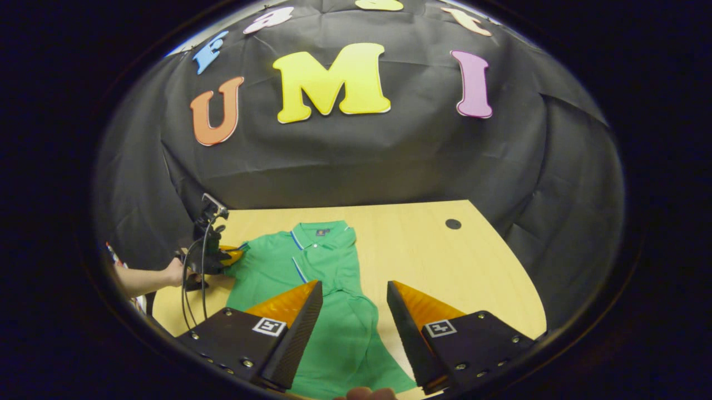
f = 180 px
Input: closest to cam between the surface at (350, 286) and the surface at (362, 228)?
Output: the surface at (350, 286)
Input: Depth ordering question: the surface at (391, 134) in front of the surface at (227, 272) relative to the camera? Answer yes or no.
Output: no
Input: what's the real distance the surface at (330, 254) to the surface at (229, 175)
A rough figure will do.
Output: 21 inches
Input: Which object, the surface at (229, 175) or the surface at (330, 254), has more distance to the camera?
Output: the surface at (229, 175)
